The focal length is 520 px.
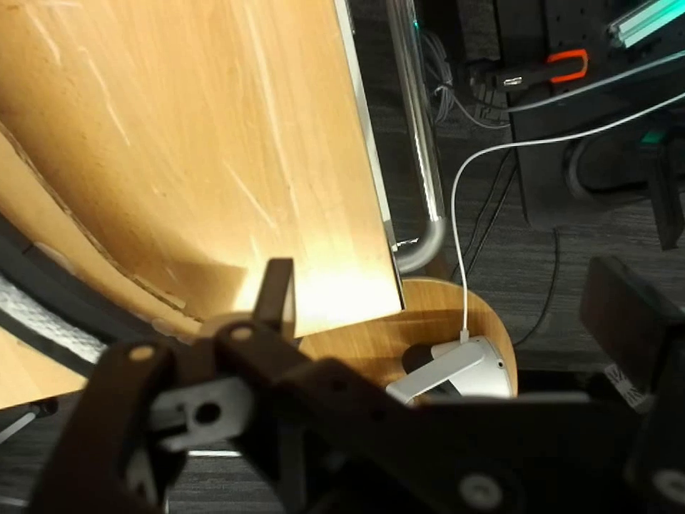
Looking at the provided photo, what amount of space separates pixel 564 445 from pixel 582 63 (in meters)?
0.556

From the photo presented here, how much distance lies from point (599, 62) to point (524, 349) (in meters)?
1.327

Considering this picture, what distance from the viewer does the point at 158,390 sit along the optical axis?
0.335 ft

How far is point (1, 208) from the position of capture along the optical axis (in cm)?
39.6

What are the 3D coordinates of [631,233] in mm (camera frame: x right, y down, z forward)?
(857, -71, 1523)

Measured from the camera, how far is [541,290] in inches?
63.94

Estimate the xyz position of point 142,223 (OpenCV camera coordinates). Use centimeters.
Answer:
(-17.6, -2.9, 46.3)

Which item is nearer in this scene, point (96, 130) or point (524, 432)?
point (524, 432)

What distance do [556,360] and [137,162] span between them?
5.406ft

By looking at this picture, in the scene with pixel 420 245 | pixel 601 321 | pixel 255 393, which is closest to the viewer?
pixel 255 393

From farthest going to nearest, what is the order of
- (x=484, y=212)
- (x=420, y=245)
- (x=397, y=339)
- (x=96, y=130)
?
(x=484, y=212), (x=397, y=339), (x=420, y=245), (x=96, y=130)

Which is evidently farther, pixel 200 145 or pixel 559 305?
pixel 559 305

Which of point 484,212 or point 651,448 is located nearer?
point 651,448

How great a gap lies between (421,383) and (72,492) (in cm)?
54.2

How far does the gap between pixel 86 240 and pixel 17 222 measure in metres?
0.050

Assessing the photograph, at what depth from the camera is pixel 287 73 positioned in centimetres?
41.4

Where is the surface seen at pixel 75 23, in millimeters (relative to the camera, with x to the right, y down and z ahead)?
(-199, -174, 392)

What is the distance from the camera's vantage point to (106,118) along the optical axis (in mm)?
423

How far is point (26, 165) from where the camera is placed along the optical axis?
0.384m

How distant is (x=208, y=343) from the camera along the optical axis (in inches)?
4.60

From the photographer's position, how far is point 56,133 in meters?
0.425

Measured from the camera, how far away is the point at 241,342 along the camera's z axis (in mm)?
111

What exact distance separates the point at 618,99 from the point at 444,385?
1.239 feet
